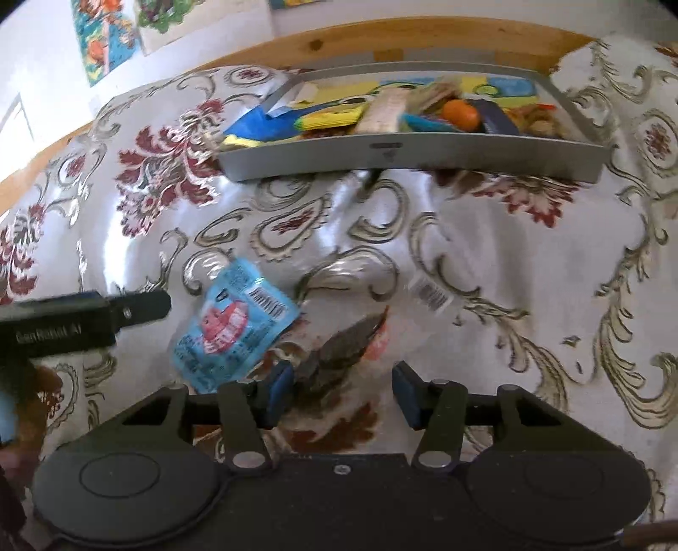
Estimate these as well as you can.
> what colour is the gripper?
Black
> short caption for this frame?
Gripper over snacks on patterned fabric
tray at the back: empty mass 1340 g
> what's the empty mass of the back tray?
1340 g
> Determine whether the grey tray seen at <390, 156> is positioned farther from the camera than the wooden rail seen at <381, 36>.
no
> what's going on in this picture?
A two-fingered gripper is over a shiny floral cloth with a couple of packets in front of it and a shallow tray of assorted items behind.
